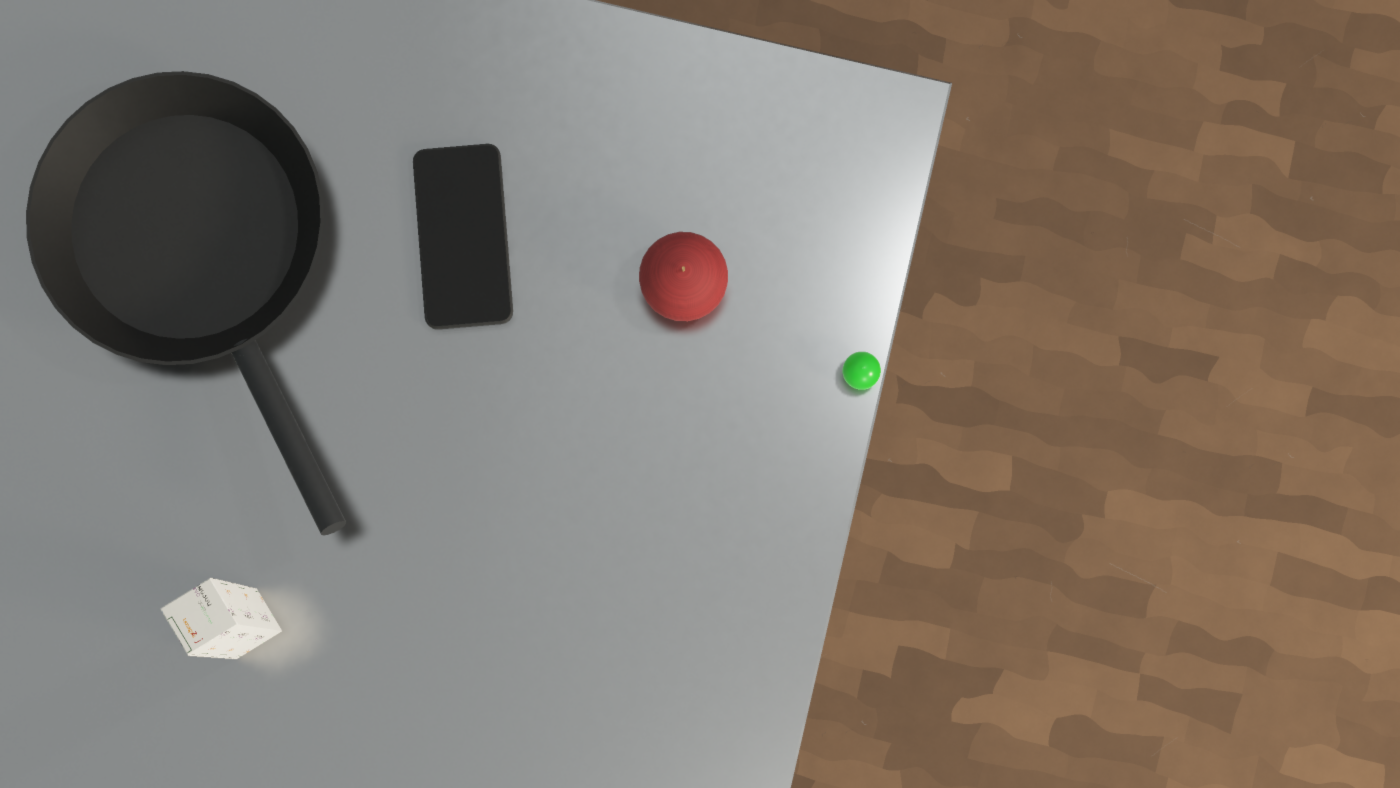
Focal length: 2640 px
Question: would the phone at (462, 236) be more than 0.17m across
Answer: no

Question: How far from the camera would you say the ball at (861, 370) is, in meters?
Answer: 2.12m

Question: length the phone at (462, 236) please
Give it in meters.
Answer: 0.15m

